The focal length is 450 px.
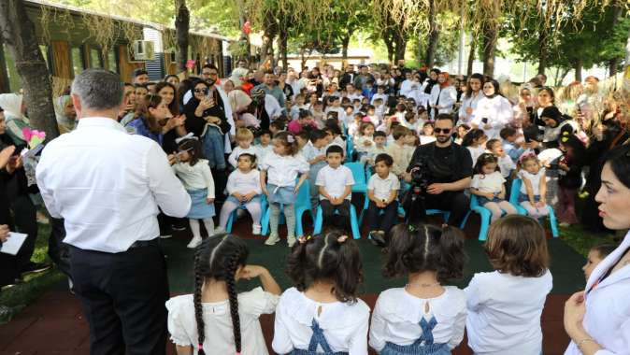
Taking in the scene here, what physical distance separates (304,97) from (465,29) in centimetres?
471

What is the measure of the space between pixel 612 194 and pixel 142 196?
67.6 inches

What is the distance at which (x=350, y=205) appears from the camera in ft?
15.6

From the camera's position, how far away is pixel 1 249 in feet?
8.66

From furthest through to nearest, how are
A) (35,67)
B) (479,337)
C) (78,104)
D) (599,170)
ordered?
(599,170) → (35,67) → (479,337) → (78,104)

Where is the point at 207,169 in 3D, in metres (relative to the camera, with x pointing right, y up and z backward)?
(-1.08, 0.08, -4.51)

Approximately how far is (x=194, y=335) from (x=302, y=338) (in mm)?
492

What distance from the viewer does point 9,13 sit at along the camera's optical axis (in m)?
3.25

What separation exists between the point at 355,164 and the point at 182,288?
2942mm

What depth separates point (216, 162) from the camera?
525 cm

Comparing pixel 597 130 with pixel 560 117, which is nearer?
pixel 597 130

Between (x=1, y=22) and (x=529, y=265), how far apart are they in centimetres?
380

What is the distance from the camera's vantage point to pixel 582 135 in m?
4.90

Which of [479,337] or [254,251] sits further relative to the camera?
[254,251]

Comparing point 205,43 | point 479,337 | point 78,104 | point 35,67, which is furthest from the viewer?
point 205,43

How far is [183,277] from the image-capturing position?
3.82 metres

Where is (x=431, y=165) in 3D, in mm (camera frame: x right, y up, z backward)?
(1195, 120, -4645)

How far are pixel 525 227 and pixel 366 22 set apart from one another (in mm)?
16138

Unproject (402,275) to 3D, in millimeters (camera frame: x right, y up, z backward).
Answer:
(412, -461, -2135)

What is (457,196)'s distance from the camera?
15.5 feet

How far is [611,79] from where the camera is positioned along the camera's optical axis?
5145 millimetres

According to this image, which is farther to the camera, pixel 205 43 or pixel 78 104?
pixel 205 43

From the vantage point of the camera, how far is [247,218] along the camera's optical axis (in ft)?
17.9
